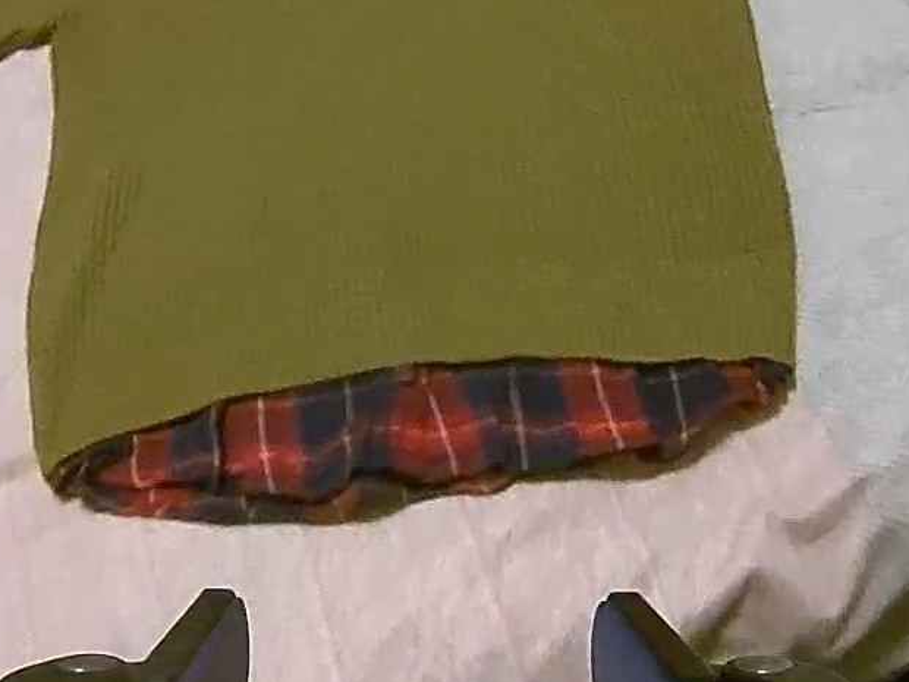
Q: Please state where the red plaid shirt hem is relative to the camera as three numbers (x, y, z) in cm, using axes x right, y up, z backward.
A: 1.7, -4.3, -50.6
